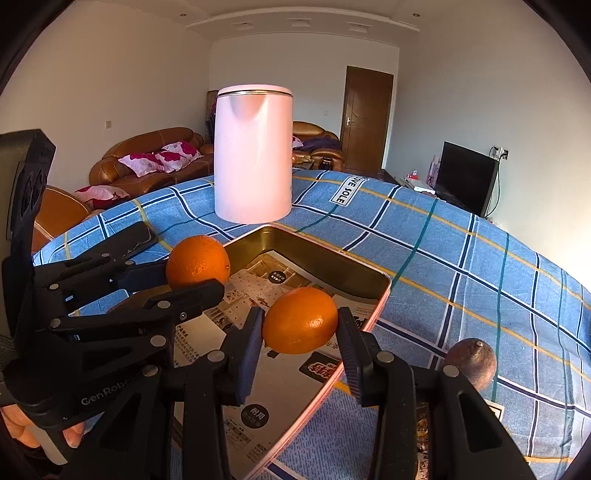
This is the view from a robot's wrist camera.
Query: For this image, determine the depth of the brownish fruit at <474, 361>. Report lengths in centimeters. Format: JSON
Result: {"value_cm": 11.7}
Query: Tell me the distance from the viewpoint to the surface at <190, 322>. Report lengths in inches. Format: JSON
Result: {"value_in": 7.3}
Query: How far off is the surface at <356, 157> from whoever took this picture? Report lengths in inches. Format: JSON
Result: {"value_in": 158.3}
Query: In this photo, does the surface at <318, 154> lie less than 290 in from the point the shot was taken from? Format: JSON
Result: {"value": true}
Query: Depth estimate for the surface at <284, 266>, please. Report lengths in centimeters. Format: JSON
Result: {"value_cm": 26.1}
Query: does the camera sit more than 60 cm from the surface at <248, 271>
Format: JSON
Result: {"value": false}
